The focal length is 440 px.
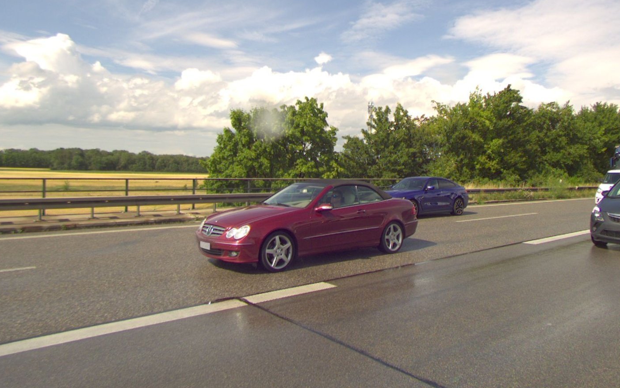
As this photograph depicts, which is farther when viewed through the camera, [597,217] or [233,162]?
[233,162]

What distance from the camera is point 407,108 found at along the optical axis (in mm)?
38749

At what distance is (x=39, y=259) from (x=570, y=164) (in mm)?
48218

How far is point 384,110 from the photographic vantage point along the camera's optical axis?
3324 cm

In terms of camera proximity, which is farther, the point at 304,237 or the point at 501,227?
the point at 501,227

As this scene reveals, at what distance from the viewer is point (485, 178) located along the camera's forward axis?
108ft

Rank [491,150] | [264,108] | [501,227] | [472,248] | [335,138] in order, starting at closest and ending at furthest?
[472,248], [501,227], [264,108], [335,138], [491,150]

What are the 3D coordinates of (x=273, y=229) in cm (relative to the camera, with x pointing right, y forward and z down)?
(-54, 671, 51)

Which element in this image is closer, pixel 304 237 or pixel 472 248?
pixel 304 237

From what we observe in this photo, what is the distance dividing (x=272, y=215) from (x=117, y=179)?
946cm

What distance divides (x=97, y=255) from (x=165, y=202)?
642 cm

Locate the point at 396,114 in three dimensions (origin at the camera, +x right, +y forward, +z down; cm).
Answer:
(680, 3390, -599)

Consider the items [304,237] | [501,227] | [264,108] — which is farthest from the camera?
[264,108]

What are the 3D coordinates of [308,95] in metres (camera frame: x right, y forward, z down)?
(-0.10, 28.52, -6.23)

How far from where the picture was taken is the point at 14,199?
11.6m

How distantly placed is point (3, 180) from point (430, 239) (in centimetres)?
1180

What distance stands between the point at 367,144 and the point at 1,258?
28.3 m

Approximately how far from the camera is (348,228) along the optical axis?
7709 millimetres

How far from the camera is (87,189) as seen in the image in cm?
1391

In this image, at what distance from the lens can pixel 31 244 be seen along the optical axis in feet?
29.8

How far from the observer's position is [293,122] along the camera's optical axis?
1024 inches

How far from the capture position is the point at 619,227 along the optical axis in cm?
901

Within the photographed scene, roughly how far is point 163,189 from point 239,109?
11.6 m
